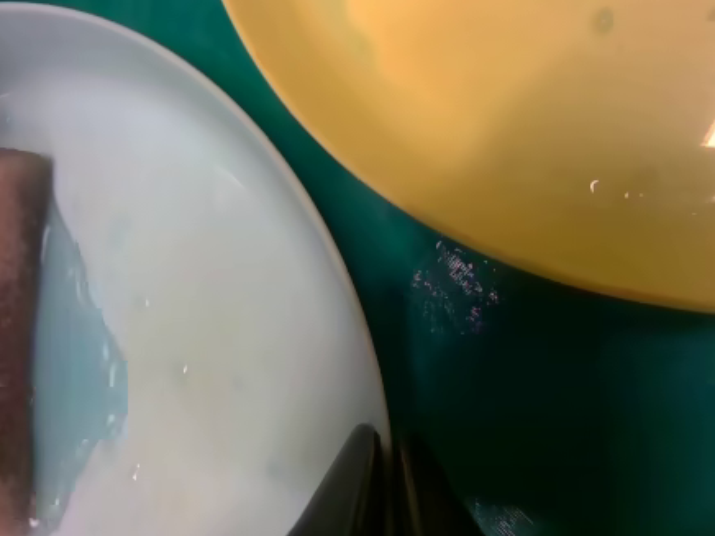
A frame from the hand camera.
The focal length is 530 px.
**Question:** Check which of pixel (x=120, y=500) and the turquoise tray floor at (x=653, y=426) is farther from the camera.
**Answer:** Pixel (x=120, y=500).

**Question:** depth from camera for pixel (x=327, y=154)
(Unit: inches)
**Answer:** 4.4 inches.

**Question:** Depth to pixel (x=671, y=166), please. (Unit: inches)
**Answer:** 3.4 inches.

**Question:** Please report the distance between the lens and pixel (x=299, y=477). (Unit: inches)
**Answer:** 4.5 inches.

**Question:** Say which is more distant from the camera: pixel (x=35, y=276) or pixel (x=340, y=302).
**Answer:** Pixel (x=35, y=276).

